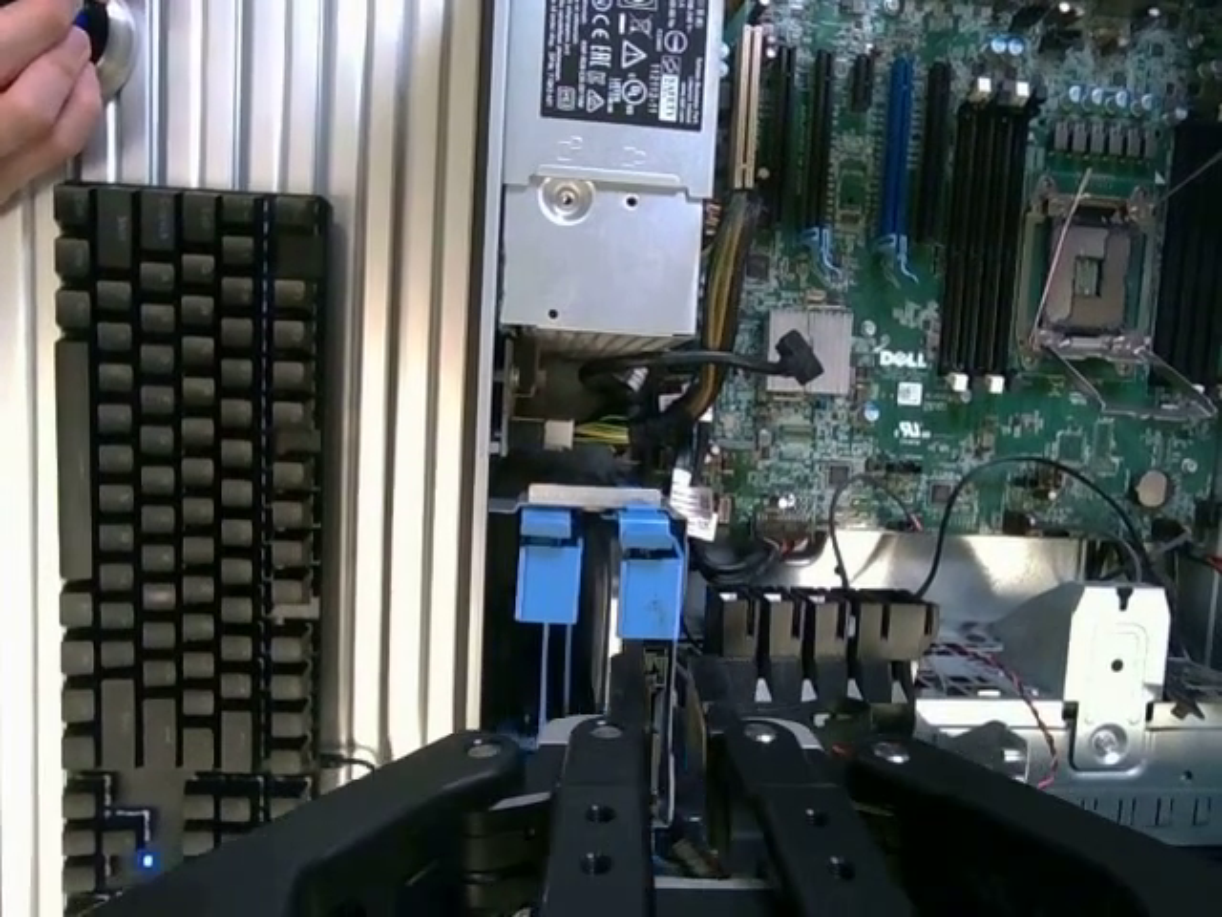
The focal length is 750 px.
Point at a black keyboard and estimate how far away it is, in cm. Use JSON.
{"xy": [193, 295], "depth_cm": 35.4}
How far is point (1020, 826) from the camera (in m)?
0.085
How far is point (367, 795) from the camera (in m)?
0.092
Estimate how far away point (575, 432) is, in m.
0.311
